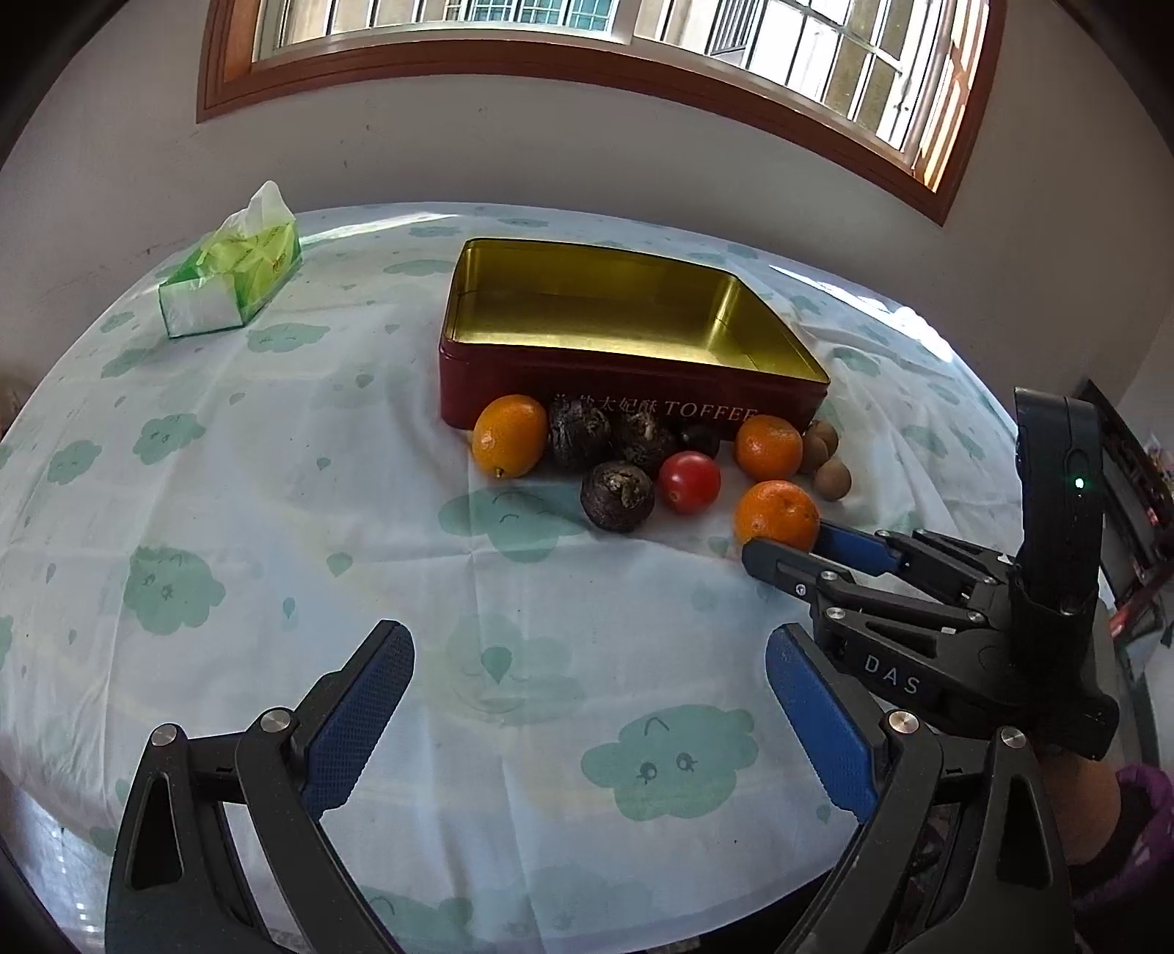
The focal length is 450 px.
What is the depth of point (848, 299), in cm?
60.6
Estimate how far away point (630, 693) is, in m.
0.158
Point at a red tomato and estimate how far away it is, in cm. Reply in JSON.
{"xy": [690, 478], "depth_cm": 20.8}
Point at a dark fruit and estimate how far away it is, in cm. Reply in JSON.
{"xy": [617, 498], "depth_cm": 19.7}
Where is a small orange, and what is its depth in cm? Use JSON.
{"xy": [511, 428], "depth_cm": 19.8}
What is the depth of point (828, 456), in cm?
25.9
